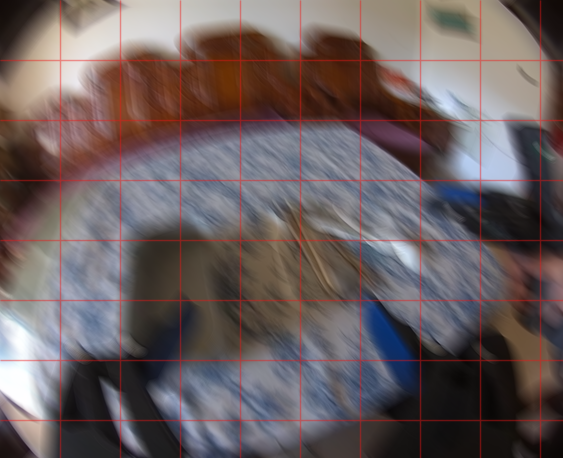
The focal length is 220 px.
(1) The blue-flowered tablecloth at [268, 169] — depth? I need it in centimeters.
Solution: 50.2 cm
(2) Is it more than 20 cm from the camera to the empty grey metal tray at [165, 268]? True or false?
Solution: True
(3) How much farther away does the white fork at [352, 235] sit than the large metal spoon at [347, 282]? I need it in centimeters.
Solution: 6.3 cm
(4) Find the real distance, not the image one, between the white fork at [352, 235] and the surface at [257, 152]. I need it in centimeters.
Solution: 37.8 cm
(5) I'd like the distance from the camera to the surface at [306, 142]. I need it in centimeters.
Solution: 62.3 cm
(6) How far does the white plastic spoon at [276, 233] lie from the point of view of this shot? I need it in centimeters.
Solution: 34.9 cm
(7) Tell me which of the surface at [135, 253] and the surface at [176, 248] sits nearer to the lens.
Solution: The surface at [135, 253]
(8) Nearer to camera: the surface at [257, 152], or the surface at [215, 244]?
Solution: The surface at [215, 244]
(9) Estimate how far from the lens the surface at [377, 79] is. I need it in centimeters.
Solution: 121.6 cm
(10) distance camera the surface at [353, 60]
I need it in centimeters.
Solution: 110.5 cm
